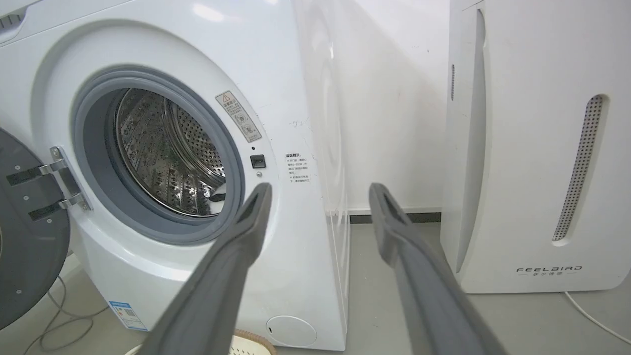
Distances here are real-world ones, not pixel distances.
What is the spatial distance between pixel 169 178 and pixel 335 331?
538mm

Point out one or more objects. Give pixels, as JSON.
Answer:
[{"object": "black-framed glass door", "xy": [20, 258]}]

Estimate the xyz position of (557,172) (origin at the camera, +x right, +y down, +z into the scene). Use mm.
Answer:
(459, -10, 449)

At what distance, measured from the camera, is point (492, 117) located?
17.13 inches

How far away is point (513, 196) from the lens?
48.8cm

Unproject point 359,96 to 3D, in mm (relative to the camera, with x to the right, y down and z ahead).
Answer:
(145, -269, 809)

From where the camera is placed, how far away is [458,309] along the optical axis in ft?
0.20

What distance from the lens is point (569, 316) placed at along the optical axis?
544mm

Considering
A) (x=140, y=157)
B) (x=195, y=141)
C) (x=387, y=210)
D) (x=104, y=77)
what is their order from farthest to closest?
(x=195, y=141), (x=140, y=157), (x=104, y=77), (x=387, y=210)

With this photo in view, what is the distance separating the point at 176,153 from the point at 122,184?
150 mm

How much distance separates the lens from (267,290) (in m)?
0.49

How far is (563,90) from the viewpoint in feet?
1.28

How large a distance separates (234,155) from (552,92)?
1.773ft

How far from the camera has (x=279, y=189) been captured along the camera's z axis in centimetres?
38.6

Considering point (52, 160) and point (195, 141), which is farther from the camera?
point (195, 141)

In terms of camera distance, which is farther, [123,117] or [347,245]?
[347,245]

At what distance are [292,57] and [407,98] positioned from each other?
1.935 ft

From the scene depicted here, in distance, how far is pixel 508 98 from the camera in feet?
1.37
